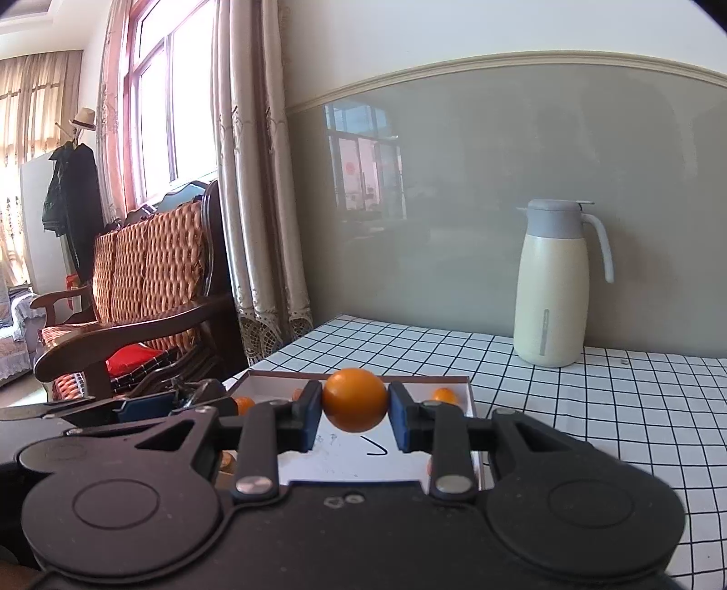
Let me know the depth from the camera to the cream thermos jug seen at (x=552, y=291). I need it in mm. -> Around 457 mm.
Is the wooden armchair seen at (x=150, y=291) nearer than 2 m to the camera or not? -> Yes.
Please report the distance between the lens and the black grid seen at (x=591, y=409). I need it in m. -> Around 0.373 m.
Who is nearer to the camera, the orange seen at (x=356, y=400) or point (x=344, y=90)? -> The orange seen at (x=356, y=400).
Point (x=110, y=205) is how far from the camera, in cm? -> Around 154.6 cm.
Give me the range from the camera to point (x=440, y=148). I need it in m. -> Around 0.600 m.
